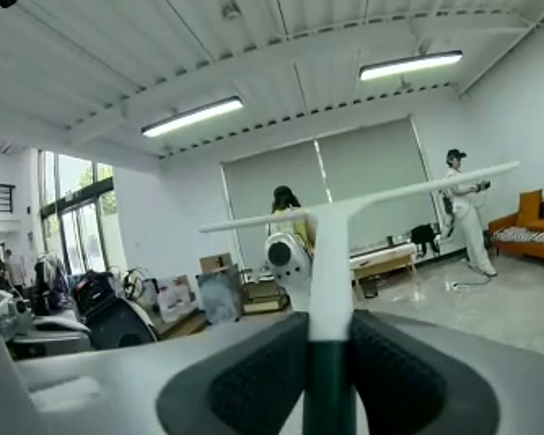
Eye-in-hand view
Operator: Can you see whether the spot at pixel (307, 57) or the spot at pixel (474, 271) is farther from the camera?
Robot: the spot at pixel (474, 271)
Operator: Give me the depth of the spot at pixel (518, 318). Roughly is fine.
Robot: 1.3 m
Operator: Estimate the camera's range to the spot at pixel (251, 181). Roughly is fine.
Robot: 4.4 m
